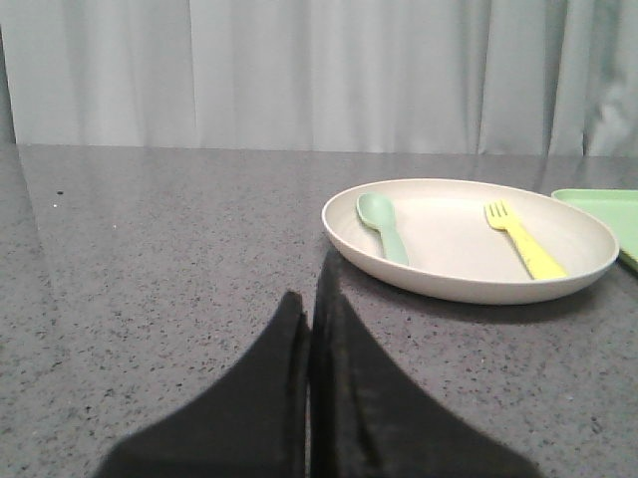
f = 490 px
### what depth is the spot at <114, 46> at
71.8 cm

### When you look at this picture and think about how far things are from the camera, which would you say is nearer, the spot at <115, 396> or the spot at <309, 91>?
the spot at <115, 396>

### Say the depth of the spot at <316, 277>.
36.3 cm

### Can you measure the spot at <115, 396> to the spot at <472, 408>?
17.3 cm

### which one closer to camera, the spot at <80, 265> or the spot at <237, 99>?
the spot at <80, 265>

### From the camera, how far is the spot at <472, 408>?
23.6 cm

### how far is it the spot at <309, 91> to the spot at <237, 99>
10.9 cm

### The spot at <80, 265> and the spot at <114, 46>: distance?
46.2 cm

